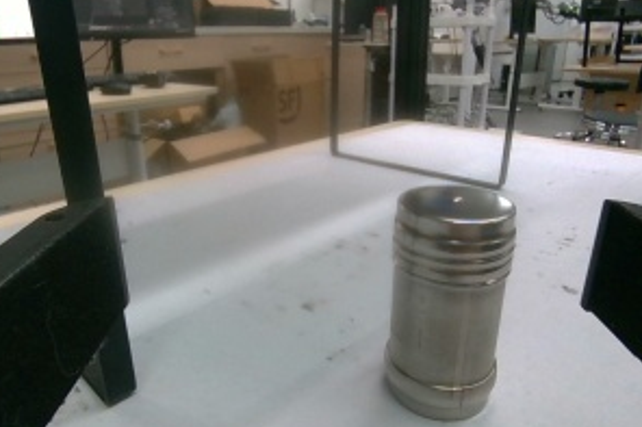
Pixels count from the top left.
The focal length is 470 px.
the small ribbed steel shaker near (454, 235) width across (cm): 3.7
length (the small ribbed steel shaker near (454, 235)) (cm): 8.4
